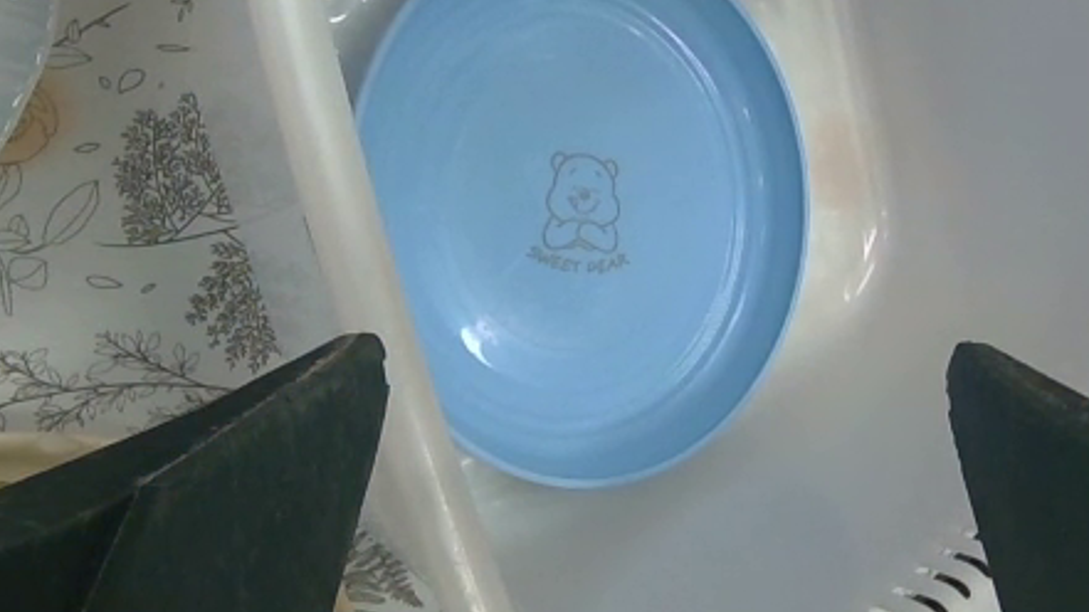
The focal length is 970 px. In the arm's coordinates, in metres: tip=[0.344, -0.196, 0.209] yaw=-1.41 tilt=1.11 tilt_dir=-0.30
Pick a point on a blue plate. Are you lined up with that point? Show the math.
Blue plate: pixel (579, 122)
Spot straight below the gripper: (247, 327)
Error right in the image ≈ 0.111 m
Error up in the image ≈ 0.073 m
Image right, in the arm's axes = (cos(yaw), sin(yaw)) = (cos(-1.41), sin(-1.41)) = (0.160, -0.987)
Image up, in the arm's axes = (-sin(yaw), cos(yaw)) = (0.987, 0.160)
Move = error right × image right + error up × image up = 0.111 × (0.160, -0.987) + 0.073 × (0.987, 0.160) = (0.090, -0.098) m
New position = tip + move = (0.344, -0.196) + (0.090, -0.098) = (0.434, -0.294) m
Distance to move = √(0.090² + (-0.098)²) = 0.133 m
Lined up (within 0.02 m)? 0.133 ≥ 0.02, so no
